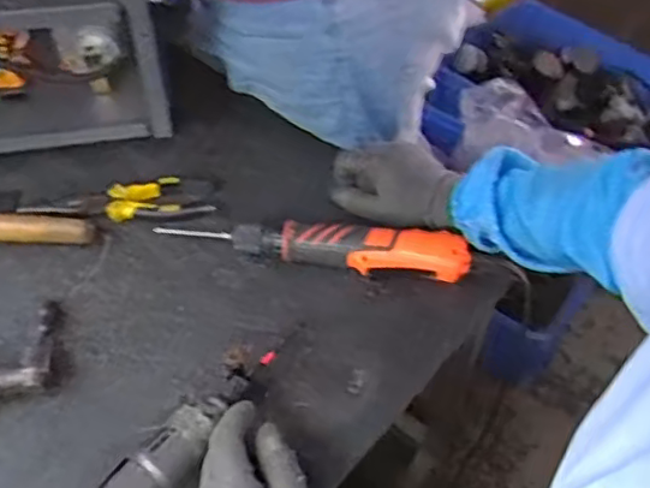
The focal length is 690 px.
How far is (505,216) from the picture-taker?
615 mm

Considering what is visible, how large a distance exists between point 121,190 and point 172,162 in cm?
7.7

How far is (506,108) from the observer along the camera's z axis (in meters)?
1.38

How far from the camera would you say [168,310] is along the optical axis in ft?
2.14

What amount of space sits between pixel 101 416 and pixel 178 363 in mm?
78

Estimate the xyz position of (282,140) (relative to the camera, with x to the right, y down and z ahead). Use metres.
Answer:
(-0.049, -0.120, 0.800)

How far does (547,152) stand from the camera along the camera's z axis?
55.35 inches

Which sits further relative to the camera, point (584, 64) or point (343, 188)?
point (584, 64)

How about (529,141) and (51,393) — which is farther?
(529,141)

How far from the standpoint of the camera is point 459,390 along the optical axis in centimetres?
133.7

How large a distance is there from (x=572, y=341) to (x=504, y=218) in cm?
94.4

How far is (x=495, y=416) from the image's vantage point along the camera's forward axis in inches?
53.00

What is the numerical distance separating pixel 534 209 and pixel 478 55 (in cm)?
124.8

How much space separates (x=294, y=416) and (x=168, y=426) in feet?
0.35

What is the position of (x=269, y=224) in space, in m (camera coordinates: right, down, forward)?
(-0.057, -0.020, 0.715)

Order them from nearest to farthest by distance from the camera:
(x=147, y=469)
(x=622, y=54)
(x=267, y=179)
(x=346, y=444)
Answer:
(x=147, y=469), (x=346, y=444), (x=267, y=179), (x=622, y=54)

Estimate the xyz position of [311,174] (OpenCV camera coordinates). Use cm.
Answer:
(-1.5, -7.6, 76.0)

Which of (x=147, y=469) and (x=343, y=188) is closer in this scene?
(x=147, y=469)

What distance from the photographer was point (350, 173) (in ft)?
2.37

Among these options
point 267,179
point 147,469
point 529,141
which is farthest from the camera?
point 529,141

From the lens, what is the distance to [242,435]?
500 mm

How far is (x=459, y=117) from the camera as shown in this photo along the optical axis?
1.42 metres

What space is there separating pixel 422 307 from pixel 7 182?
473 millimetres
